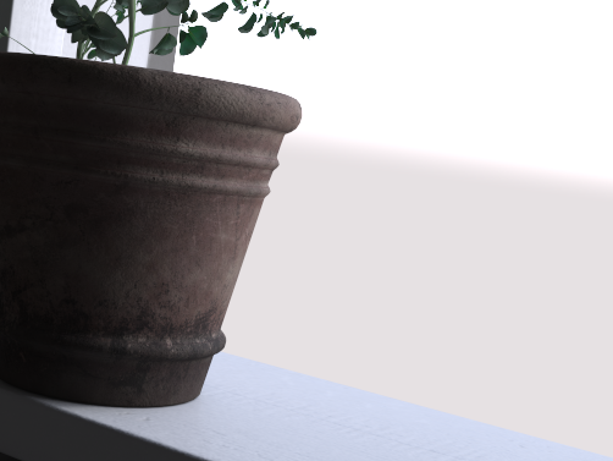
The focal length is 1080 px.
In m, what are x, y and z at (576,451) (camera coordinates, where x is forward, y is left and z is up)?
(1.23, -0.30, -0.25)

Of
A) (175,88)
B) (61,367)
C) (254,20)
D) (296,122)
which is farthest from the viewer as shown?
(254,20)

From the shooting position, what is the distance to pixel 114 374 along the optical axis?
3.58 ft

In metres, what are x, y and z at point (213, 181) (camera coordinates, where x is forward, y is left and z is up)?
(1.08, 0.09, 0.05)

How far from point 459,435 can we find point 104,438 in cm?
41

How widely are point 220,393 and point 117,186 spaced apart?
0.32 metres

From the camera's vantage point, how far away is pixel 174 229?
107cm

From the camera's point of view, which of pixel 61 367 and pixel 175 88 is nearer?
pixel 175 88

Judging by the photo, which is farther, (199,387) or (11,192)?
(199,387)

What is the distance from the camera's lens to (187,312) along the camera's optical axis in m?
1.11

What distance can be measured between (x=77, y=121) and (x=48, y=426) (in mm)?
306

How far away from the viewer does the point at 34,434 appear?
1.08 metres

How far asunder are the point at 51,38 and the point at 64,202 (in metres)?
0.47

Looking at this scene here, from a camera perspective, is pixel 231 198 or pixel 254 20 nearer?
pixel 231 198

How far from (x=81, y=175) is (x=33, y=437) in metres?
0.27

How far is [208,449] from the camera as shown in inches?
39.4

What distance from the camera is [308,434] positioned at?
3.66 feet

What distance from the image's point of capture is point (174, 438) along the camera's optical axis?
3.35 ft

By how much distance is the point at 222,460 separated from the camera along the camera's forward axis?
0.97 meters

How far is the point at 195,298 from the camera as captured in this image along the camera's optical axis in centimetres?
112

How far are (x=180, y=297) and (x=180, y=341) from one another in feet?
0.16

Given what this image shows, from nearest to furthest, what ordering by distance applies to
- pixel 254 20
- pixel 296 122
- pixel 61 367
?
pixel 61 367
pixel 296 122
pixel 254 20

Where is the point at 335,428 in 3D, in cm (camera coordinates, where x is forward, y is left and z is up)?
(116, -3, -21)
